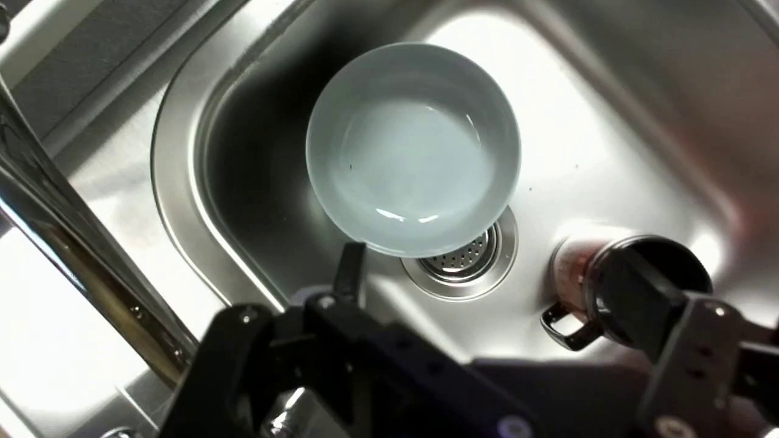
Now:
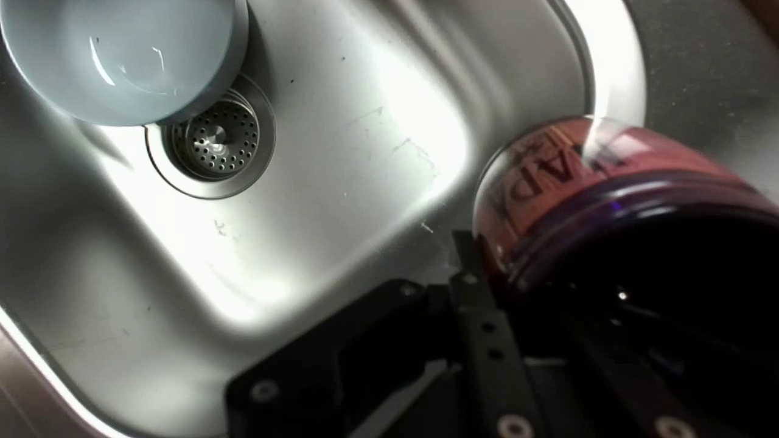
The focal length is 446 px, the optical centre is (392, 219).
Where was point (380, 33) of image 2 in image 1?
[608, 140]
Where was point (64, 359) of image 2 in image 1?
out of view
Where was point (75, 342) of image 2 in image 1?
out of view
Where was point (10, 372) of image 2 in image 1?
out of view
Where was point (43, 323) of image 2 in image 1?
out of view
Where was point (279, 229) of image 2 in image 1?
[526, 321]
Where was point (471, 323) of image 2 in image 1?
on the gripper
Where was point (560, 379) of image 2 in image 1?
on the gripper
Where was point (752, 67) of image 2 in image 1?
out of view
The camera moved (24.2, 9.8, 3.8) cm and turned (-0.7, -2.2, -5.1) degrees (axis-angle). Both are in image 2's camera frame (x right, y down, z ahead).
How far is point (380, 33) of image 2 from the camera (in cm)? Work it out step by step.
Match in image 1: (608, 140)
Lens distortion: small
Corrected for the turn = (608, 140) rotated by (0.7, 2.2, 5.1) degrees = (637, 153)
Shift in x = 637 − 380 = 257 px
Pixels from centre = 637 − 392 = 245 px
Depth = (focal length × move right − pixels from centre × move ahead) / shift = (446 × 24.2 − 245 × 3.8) / 257 = (10793.2 − 931) / 257 = 9862.2 / 257 = 38.4 cm
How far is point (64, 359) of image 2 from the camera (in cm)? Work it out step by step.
Match in image 1: out of view, so can't triangulate
Estimated depth ≈ 27.5 cm
